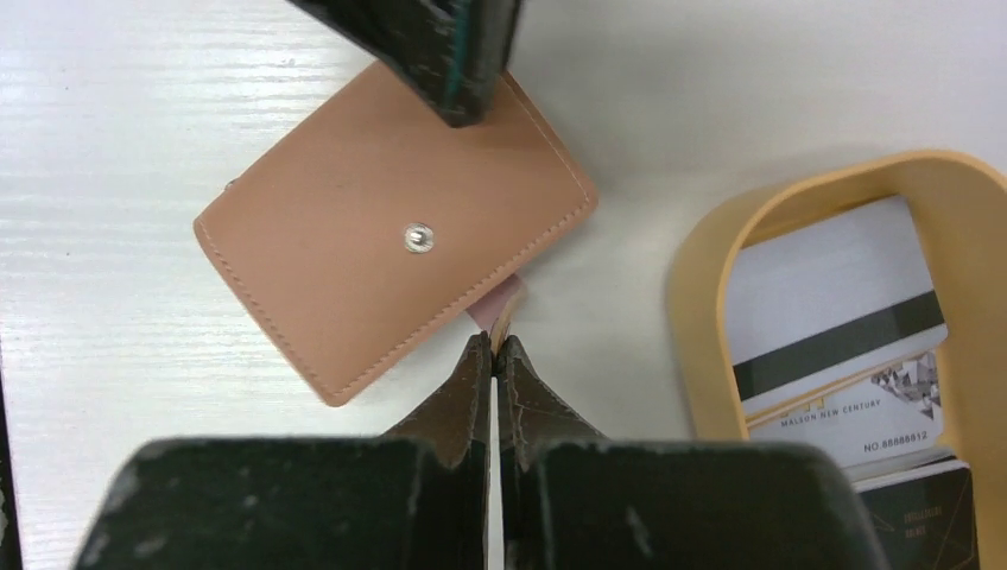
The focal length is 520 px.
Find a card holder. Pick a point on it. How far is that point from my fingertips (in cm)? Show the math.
Where the fingertips would meet: pixel (495, 344), depth ≈ 15.0 cm
Card holder: pixel (393, 208), depth ≈ 15.0 cm
Ahead = object depth - fingertip depth = 15.0 - 15.0 = 0.0 cm
Right of the fingertips ≈ -3.0 cm
Down from the fingertips ≈ -4.0 cm
Total distance = √(ahead² + right² + down²) = √(0.0² + (-3.0)² + (-4.0)²) = 5.0 cm
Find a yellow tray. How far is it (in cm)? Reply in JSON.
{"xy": [952, 189], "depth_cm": 15.8}
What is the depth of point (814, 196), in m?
0.156
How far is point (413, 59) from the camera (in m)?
0.122
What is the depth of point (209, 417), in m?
0.173
